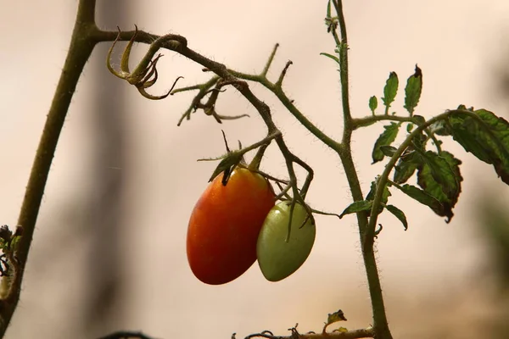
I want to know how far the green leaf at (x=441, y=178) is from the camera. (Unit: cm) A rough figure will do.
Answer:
about 46cm
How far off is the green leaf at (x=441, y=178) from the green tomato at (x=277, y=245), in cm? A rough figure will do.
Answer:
about 8cm
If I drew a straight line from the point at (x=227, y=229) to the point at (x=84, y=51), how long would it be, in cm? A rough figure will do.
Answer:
about 11cm
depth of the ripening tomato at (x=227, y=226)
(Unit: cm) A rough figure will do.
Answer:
about 49cm
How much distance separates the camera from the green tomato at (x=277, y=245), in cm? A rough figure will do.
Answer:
about 47cm
